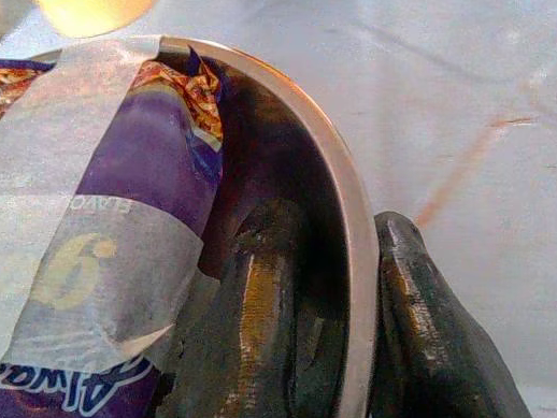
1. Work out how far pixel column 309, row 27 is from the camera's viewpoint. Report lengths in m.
0.172
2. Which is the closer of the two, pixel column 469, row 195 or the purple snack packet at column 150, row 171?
purple snack packet at column 150, row 171
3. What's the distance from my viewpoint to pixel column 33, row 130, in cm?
9.7
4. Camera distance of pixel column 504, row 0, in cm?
15.4
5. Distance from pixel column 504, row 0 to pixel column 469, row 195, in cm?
8.8
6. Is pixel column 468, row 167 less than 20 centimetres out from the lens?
yes
